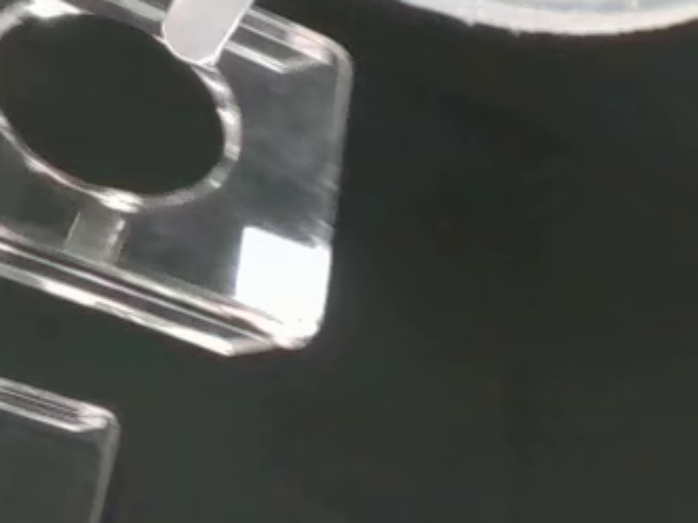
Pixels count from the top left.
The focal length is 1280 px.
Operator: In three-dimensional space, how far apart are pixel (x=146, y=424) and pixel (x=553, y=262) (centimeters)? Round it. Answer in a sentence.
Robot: The direct distance between pixel (x=146, y=424) and pixel (x=553, y=262) works out to 21 centimeters.
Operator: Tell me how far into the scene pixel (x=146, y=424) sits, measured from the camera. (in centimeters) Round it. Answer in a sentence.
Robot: Pixel (x=146, y=424) appears at a camera distance of 42 centimeters.
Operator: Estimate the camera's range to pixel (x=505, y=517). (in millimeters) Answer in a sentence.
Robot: The distance between the lens and pixel (x=505, y=517) is 456 millimeters.
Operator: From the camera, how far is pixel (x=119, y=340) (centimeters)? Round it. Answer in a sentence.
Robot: From the lens, pixel (x=119, y=340) is about 43 centimeters away.
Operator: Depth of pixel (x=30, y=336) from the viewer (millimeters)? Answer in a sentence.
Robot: In this image, the depth of pixel (x=30, y=336) is roughly 417 millimeters.
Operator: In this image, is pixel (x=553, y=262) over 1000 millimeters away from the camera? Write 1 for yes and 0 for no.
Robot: 0
